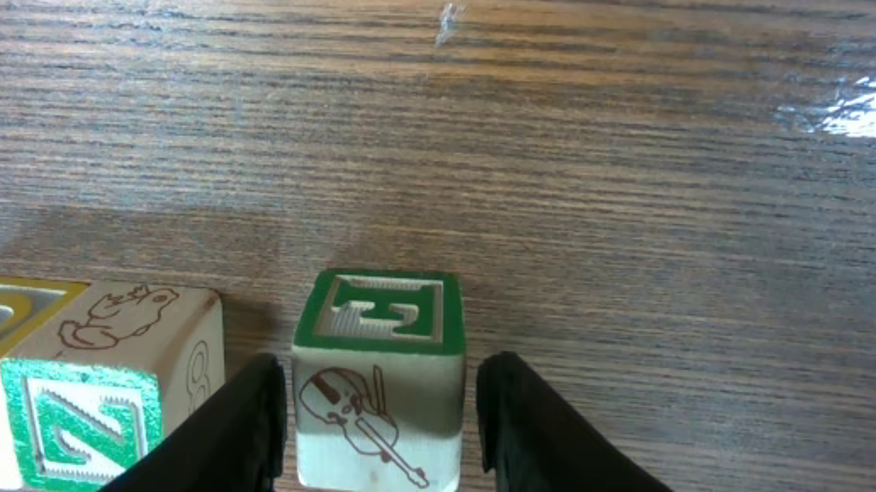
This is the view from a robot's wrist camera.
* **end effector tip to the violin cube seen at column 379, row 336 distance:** 10 mm.
